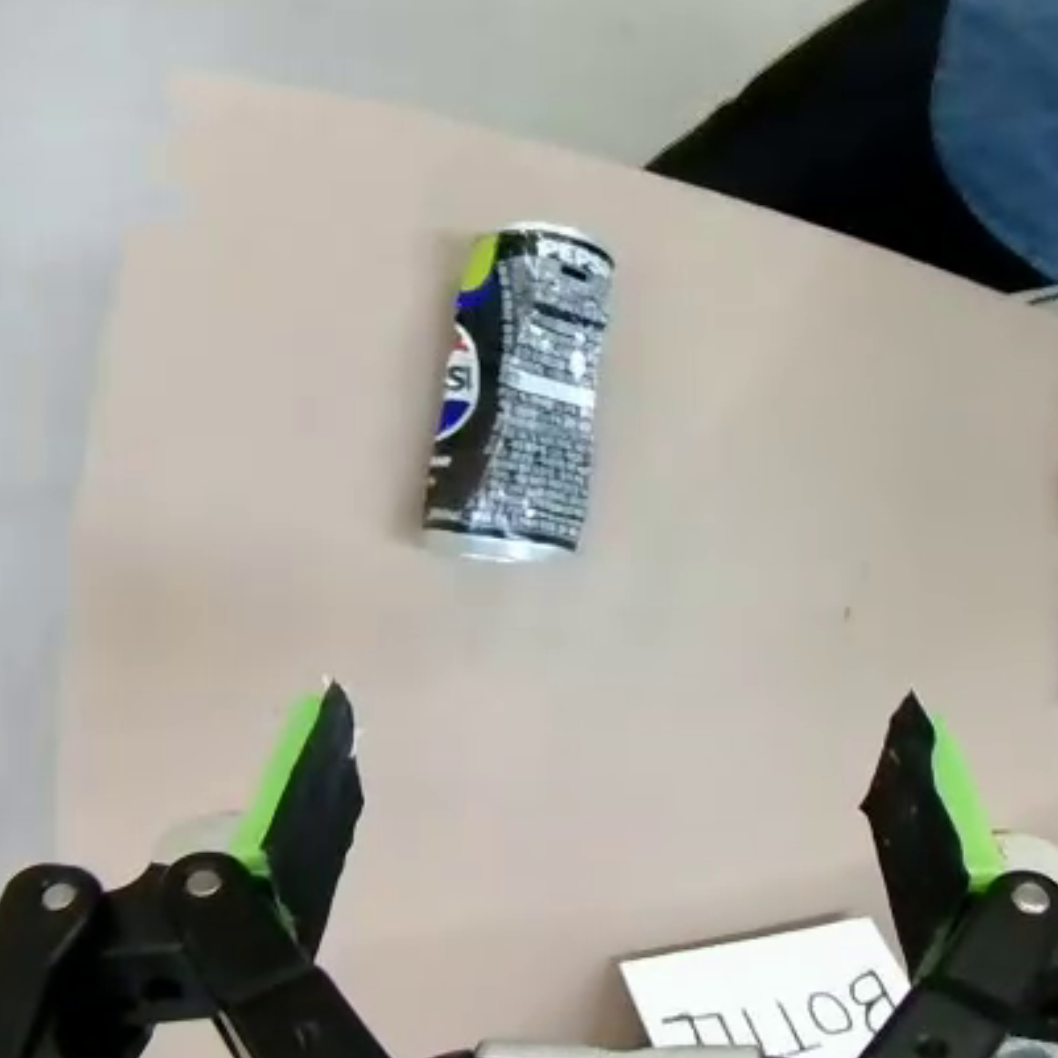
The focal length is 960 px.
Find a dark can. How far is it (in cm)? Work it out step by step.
Position in the image: (523, 391)
Endpoints: (499, 558), (540, 223)
Size in pixels = sqrt((540 - 499)^2 + (558 - 223)^2) = 337 px
Real size ≈ 11.2 cm
Distance = focal length * real size / size in pixels = 960 * 11.2 / 337 = 31.9 cm
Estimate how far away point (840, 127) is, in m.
0.639
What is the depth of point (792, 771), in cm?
40.5
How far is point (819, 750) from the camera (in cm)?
41.1
